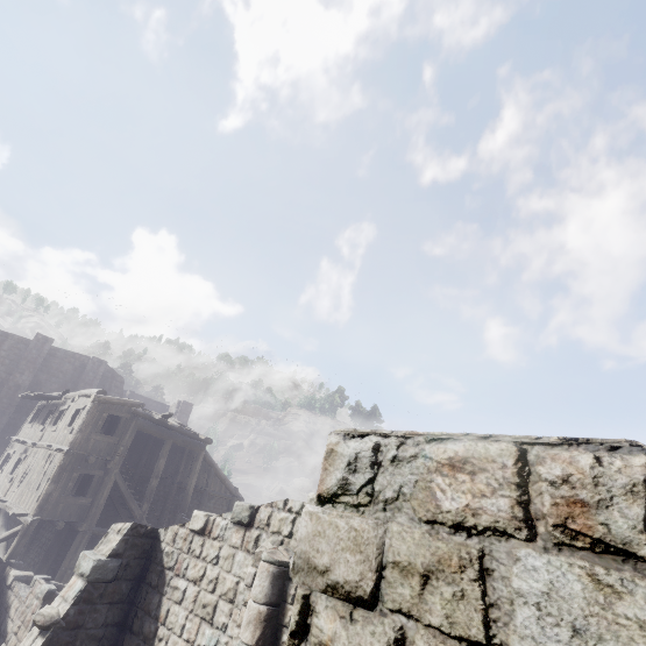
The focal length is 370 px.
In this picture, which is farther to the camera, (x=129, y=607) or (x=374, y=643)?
(x=129, y=607)

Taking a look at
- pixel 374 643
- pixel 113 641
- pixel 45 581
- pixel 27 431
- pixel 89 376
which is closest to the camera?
pixel 374 643

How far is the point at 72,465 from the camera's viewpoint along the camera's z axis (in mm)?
16788

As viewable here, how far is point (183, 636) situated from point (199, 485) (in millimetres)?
17063

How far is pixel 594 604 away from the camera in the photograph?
1.06 m

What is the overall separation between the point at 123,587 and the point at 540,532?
11.3 m

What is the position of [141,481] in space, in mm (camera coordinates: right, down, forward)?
(-10333, 9075, 20890)

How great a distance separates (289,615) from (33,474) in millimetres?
17491

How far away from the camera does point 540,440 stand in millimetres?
1369

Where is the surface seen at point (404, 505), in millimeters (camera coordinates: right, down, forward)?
(334, 755, 1517)

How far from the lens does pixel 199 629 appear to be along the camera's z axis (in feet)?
25.0

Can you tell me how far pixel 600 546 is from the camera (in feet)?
3.68

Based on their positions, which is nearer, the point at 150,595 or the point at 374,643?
the point at 374,643

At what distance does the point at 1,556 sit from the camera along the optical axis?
15290mm

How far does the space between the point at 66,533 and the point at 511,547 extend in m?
23.1

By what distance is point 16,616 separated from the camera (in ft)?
39.2

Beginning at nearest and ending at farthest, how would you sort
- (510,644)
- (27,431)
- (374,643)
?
(510,644) → (374,643) → (27,431)

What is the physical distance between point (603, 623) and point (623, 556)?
188 mm

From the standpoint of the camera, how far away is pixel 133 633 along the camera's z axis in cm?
859

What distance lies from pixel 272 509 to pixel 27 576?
12.6 m

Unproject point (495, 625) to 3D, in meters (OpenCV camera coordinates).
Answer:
(0.54, 0.96, 1.16)

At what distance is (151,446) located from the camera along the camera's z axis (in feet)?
70.7
